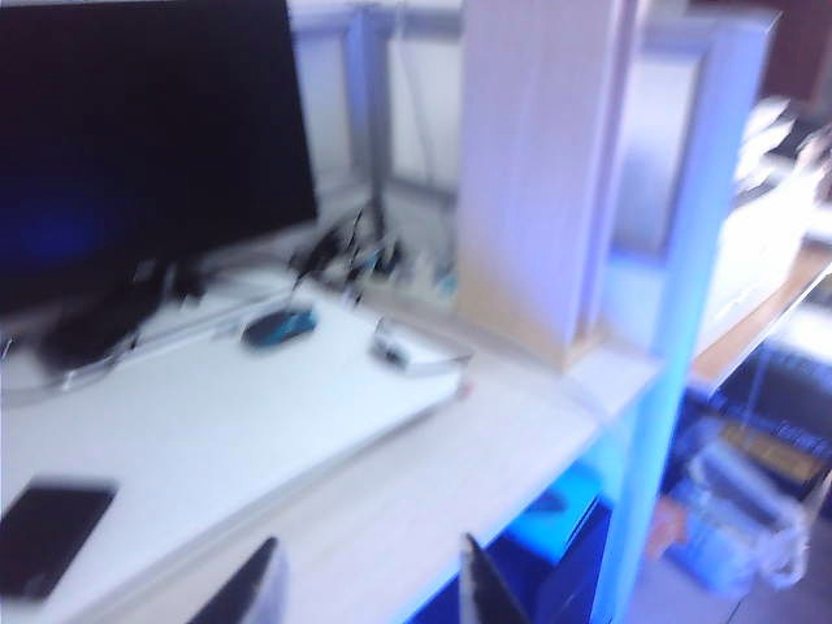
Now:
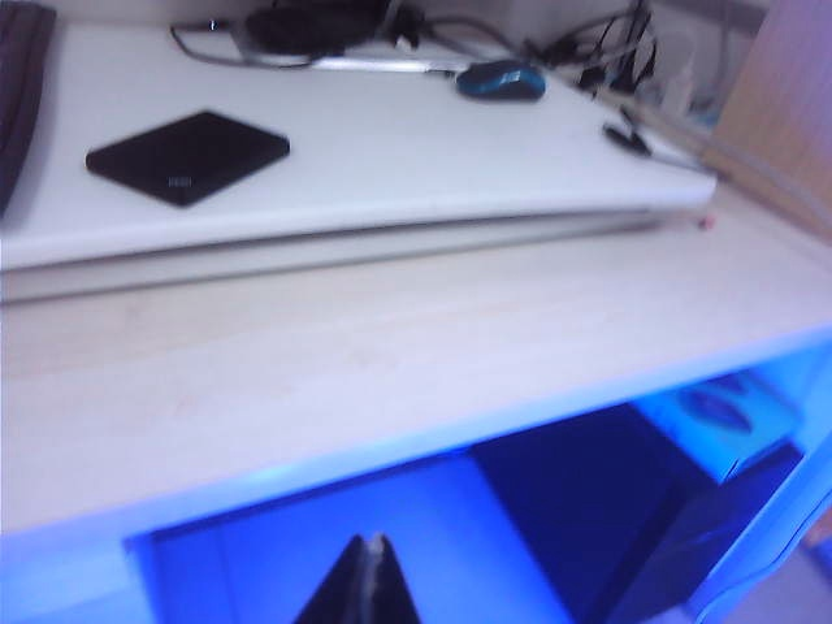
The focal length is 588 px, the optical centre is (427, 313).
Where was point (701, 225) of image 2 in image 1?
[462, 396]
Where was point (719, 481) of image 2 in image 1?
[555, 563]
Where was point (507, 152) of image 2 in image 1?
[298, 408]
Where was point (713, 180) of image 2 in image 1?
[457, 371]
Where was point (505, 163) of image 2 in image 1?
[297, 422]
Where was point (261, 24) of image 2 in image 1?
[58, 338]
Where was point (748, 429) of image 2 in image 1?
[563, 509]
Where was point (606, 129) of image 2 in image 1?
[372, 348]
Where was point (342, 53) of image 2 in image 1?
[137, 338]
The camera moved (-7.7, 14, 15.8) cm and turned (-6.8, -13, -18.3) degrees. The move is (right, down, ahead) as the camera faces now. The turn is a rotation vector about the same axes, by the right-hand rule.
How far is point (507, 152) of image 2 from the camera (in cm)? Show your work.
Same point in image 1: (298, 408)
Lens distortion: small
Without the rotation = (298, 408) rotated by (6.8, 13, 18.3) degrees = (420, 314)
Disparity in y = 314 − 152 = 162 px
Pixels from centre = 314 − 313 = 1 px
Depth = (focal length × move down − pixels from centre × move ahead) ÷ disparity = (588 × 14 − 1 × 15.8) ÷ 162 = (8232 − 15.8) ÷ 162 = 8216.2 ÷ 162 = 50.7 cm
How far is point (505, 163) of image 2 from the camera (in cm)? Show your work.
Same point in image 1: (297, 422)
Lens distortion: small
Without the rotation = (297, 422) rotated by (6.8, 13, 18.3) degrees = (416, 326)
Disparity in y = 326 − 163 = 163 px
Pixels from centre = 326 − 313 = 13 px
Depth = (focal length × move down − pixels from centre × move ahead) ÷ disparity = (588 × 14 − 13 × 15.8) ÷ 163 = (8232 − 205.4) ÷ 163 = 8026.6 ÷ 163 = 49.2 cm
